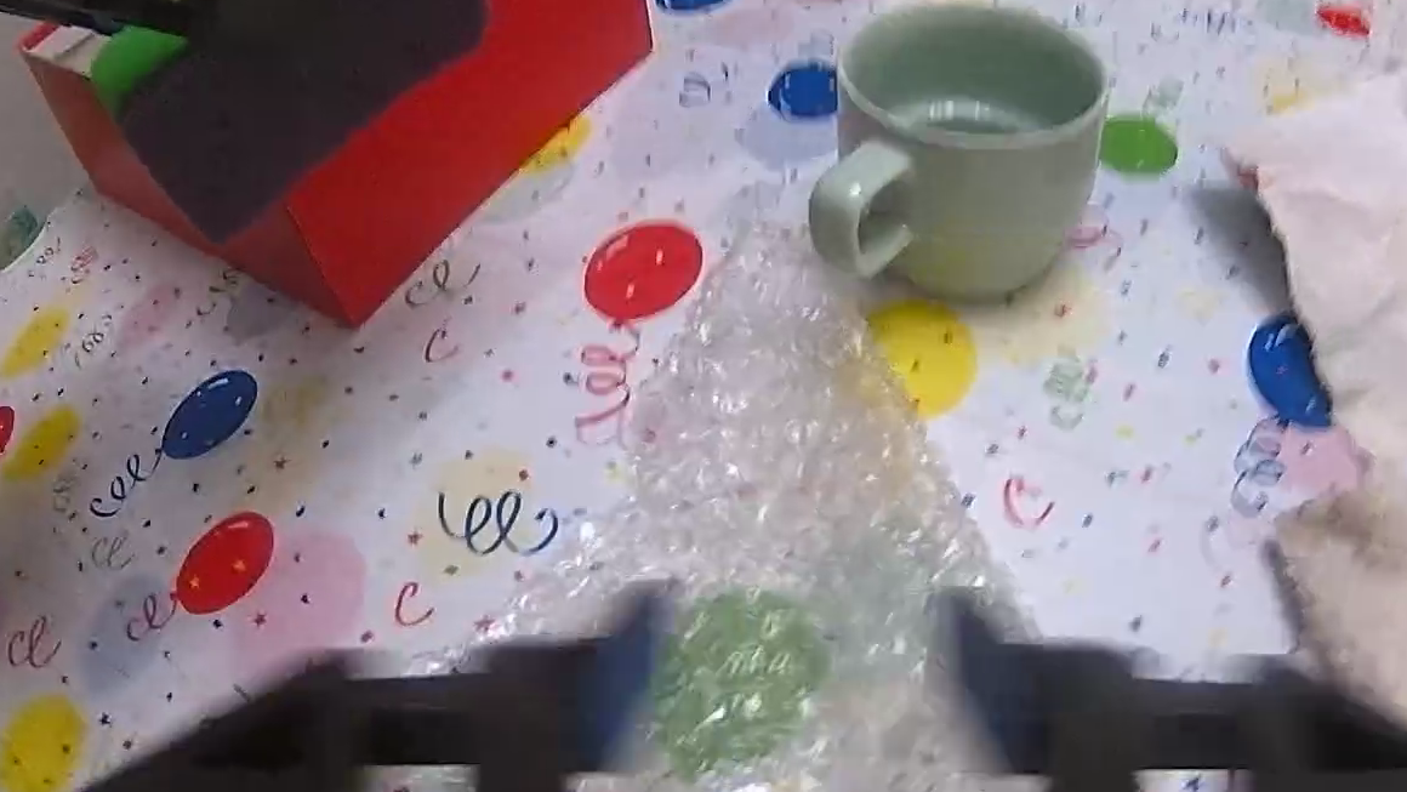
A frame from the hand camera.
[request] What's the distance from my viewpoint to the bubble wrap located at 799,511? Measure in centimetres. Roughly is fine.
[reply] From the lens, the bubble wrap located at 799,511 is about 25 centimetres away.
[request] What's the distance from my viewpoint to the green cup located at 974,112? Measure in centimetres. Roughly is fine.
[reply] From the lens, the green cup located at 974,112 is about 31 centimetres away.
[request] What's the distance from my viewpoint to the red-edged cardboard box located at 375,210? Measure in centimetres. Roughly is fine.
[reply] From the lens, the red-edged cardboard box located at 375,210 is about 29 centimetres away.
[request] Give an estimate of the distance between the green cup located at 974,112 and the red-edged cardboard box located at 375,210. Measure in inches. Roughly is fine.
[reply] Measured in 3D, the distance from the green cup located at 974,112 to the red-edged cardboard box located at 375,210 is 9 inches.
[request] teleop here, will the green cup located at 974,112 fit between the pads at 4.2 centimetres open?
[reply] No.
